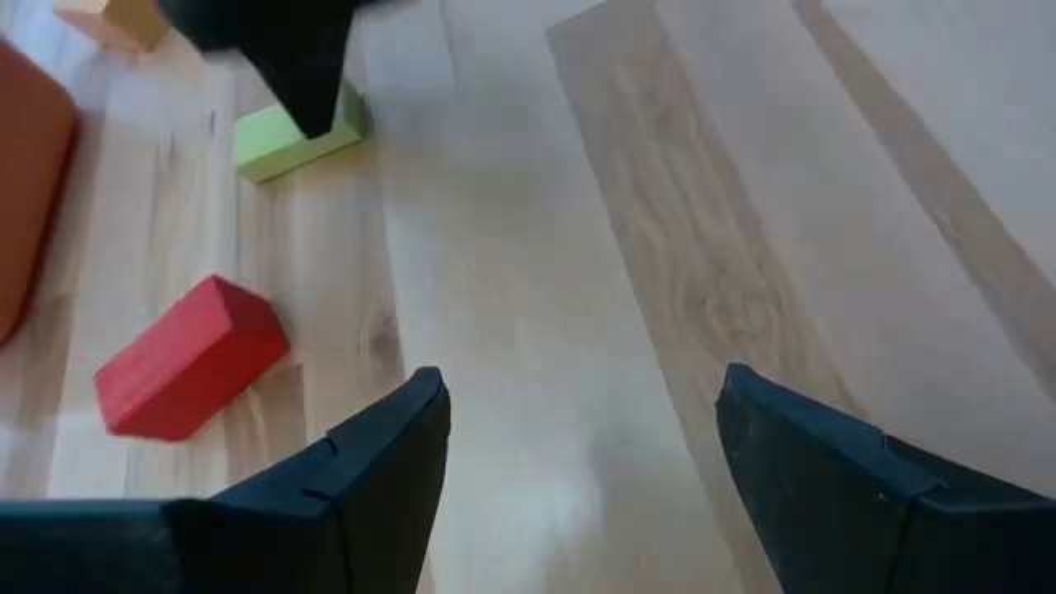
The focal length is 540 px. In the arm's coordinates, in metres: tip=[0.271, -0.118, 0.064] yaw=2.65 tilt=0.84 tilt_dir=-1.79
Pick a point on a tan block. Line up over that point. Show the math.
Tan block: at (122, 23)
Spot straight below the gripper: (626, 450)
Error right in the picture ~ -0.276 m
Error up in the picture ~ 0.256 m
Picture right, in the arm's axes = (cos(yaw), sin(yaw)) = (cos(2.65), sin(2.65)) = (-0.882, 0.472)
Picture up, in the arm's axes = (-sin(yaw), cos(yaw)) = (-0.472, -0.882)
Move = error right * picture right + error up * picture up = -0.276 * (-0.882, 0.472) + 0.256 * (-0.472, -0.882) = (0.123, -0.356) m
Target = tip + move = (0.271, -0.118) + (0.123, -0.356) = (0.394, -0.474) m
Length of the move = sqrt(0.123**2 + (-0.356)**2) = 0.377 m
Lined up before the move (within 0.02 m)? 0.377 >= 0.02, so no
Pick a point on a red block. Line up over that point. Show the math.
Red block: at (215, 344)
Spot straight below the gripper: (626, 450)
Error right in the picture ~ -0.142 m
Error up in the picture ~ 0.039 m
Picture right, in the arm's axes = (cos(yaw), sin(yaw)) = (cos(2.65), sin(2.65)) = (-0.882, 0.472)
Picture up, in the arm's axes = (-sin(yaw), cos(yaw)) = (-0.472, -0.882)
Move = error right * picture right + error up * picture up = -0.142 * (-0.882, 0.472) + 0.039 * (-0.472, -0.882) = (0.107, -0.101) m
Target = tip + move = (0.271, -0.118) + (0.107, -0.101) = (0.378, -0.219) m
Length of the move = sqrt(0.107**2 + (-0.101)**2) = 0.147 m
Lined up before the move (within 0.02 m)? 0.147 >= 0.02, so no
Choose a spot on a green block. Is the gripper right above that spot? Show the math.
Green block: at (273, 147)
Spot straight below the gripper: (626, 450)
Error right in the picture ~ -0.147 m
Error up in the picture ~ 0.137 m
Picture right, in the arm's axes = (cos(yaw), sin(yaw)) = (cos(2.65), sin(2.65)) = (-0.882, 0.472)
Picture up, in the arm's axes = (-sin(yaw), cos(yaw)) = (-0.472, -0.882)
Move = error right * picture right + error up * picture up = -0.147 * (-0.882, 0.472) + 0.137 * (-0.472, -0.882) = (0.065, -0.190) m
Target = tip + move = (0.271, -0.118) + (0.065, -0.190) = (0.336, -0.308) m
Length of the move = sqrt(0.065**2 + (-0.190)**2) = 0.201 m
Lined up (within 0.02 m)? 0.201 >= 0.02, so no
